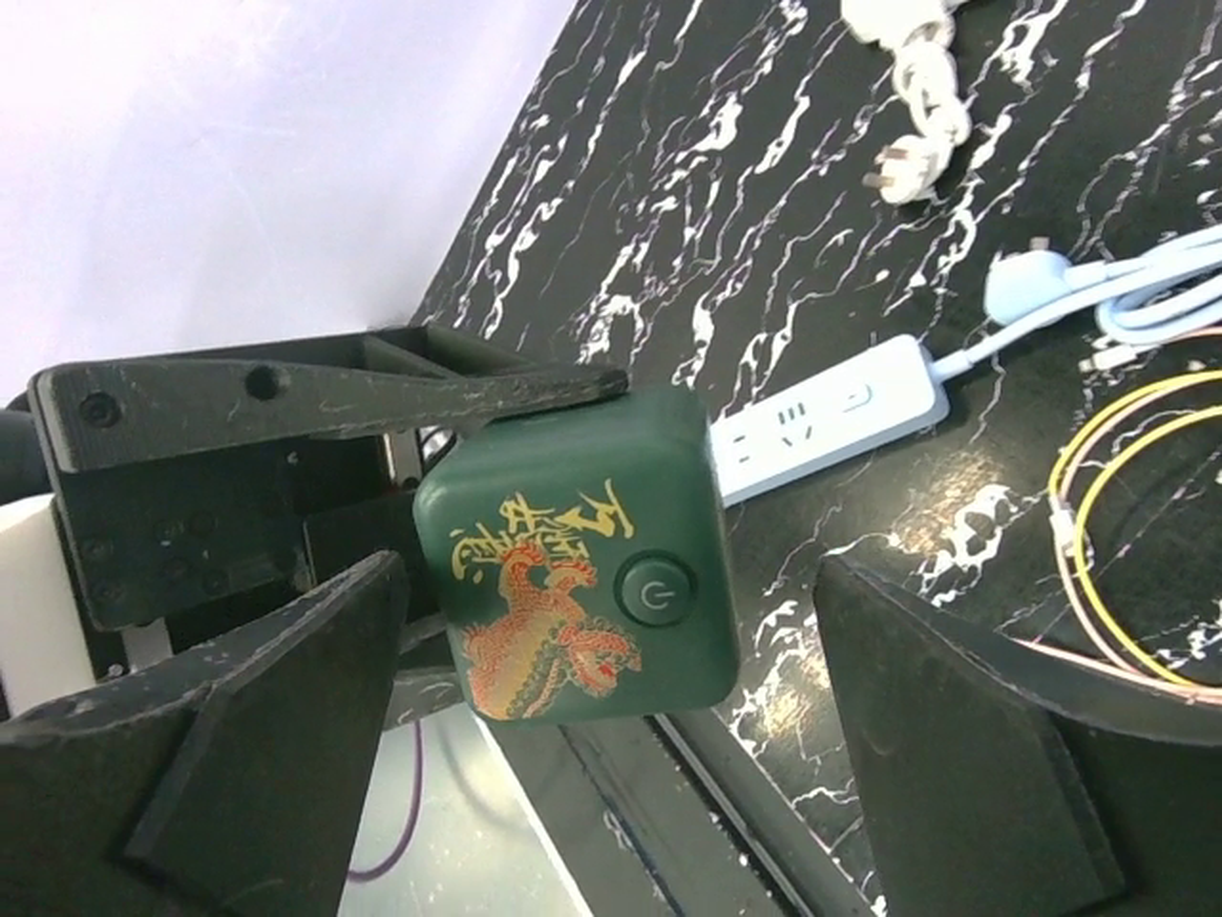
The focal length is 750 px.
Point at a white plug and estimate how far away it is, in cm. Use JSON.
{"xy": [898, 176], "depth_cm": 39.3}
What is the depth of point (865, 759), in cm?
11.9
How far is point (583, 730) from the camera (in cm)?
50.8
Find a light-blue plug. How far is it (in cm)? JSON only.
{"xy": [1035, 287], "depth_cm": 33.6}
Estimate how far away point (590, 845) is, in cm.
48.7
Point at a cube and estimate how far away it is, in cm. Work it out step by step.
Pixel: (583, 554)
Opposite edges: (437, 587), (725, 539)
Span in the image = √((725 - 437)² + (587 - 539)²) = 292 px
Actual span ≈ 5.6 cm
Distance from the camera = focal length · actual span / span in the image = 750 · 5.6 / 292 = 14.4 cm
